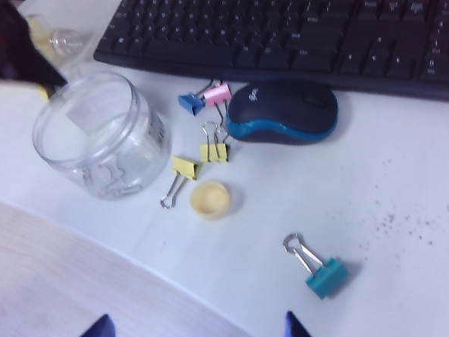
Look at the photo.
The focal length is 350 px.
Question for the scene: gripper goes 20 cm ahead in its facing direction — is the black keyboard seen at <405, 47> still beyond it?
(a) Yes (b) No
a
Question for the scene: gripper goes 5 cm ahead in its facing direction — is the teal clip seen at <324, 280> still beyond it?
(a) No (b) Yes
b
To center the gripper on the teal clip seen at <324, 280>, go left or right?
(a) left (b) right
b
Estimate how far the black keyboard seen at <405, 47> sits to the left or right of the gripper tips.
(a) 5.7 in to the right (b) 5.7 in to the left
a
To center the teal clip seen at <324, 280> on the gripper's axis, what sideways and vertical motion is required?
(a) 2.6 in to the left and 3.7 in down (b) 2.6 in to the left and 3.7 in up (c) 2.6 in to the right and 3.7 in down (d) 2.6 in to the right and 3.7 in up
c
